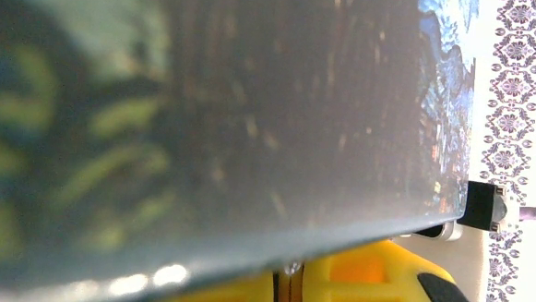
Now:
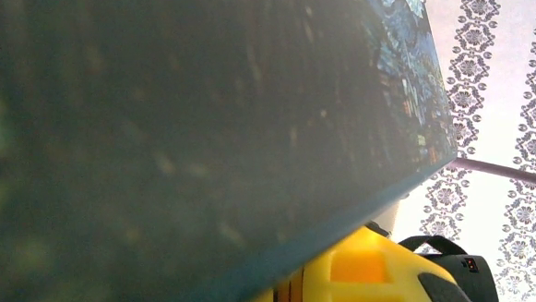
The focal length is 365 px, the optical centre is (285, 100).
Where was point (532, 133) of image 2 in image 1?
out of view
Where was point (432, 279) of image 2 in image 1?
on the gripper
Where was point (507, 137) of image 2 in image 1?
out of view
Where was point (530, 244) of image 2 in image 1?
out of view
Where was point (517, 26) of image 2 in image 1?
out of view
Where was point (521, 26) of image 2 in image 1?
out of view
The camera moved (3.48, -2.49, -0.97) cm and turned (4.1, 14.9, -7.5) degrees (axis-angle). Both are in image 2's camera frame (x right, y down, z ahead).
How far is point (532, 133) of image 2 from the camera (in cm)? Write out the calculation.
Match in image 1: out of view, so can't triangulate
Depth by eye ≈ 63.7 cm
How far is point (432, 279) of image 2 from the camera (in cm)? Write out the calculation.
Match in image 1: it moves with the camera, so can't triangulate
Depth by eye ≈ 6.1 cm
